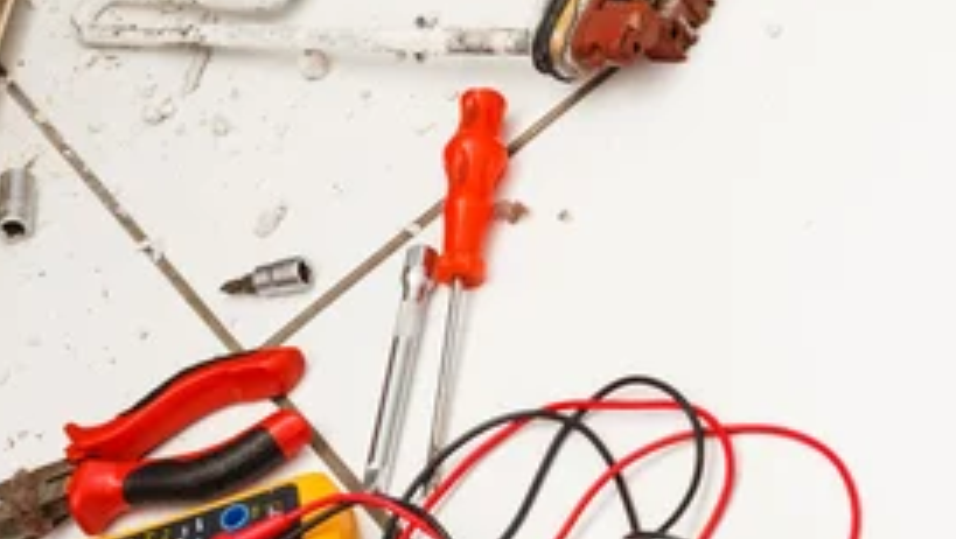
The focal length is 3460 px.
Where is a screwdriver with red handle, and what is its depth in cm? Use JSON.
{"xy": [467, 229], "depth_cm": 120.8}
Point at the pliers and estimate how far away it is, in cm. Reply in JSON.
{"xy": [127, 460], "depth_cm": 121.1}
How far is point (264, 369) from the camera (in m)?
1.207
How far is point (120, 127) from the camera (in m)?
1.317
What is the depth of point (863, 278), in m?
1.166
